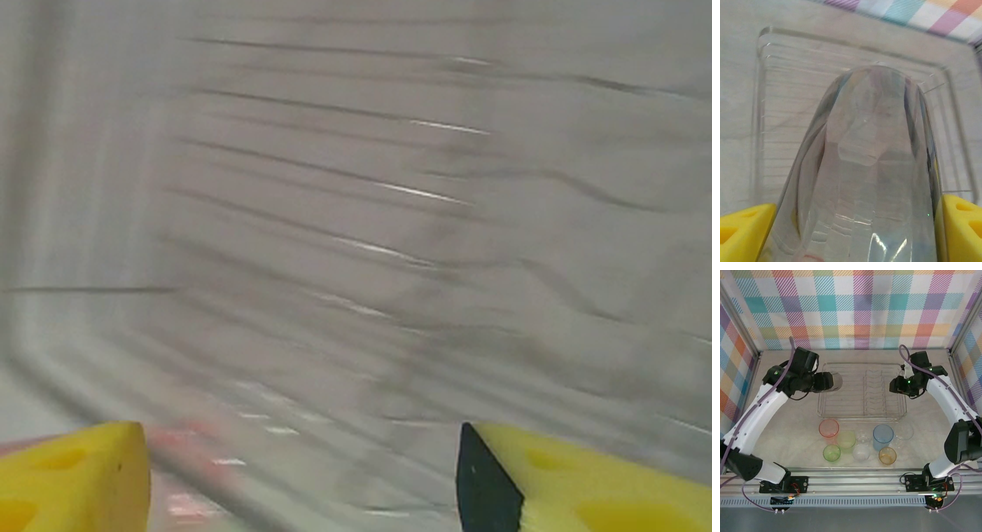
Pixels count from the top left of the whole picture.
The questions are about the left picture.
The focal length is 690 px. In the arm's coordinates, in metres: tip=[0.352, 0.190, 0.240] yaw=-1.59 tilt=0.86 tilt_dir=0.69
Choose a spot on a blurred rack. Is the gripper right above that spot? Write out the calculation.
Blurred rack: at (441, 128)
Where the gripper would land: (651, 353)
Error right in the picture ≈ -0.082 m
Error up in the picture ≈ 0.104 m
Picture right, in the arm's axes = (cos(yaw), sin(yaw)) = (cos(-1.59), sin(-1.59)) = (-0.019, -1.000)
Picture up, in the arm's axes = (-sin(yaw), cos(yaw)) = (1.000, -0.019)
Move = error right × picture right + error up × picture up = -0.082 × (-0.019, -1.000) + 0.104 × (1.000, -0.019) = (0.106, 0.080) m
Target = tip + move = (0.352, 0.190) + (0.106, 0.080) = (0.458, 0.270) m
Distance to move = √(0.106² + 0.080²) = 0.133 m
Lined up (within 0.02 m)? 0.133 ≥ 0.02, so no
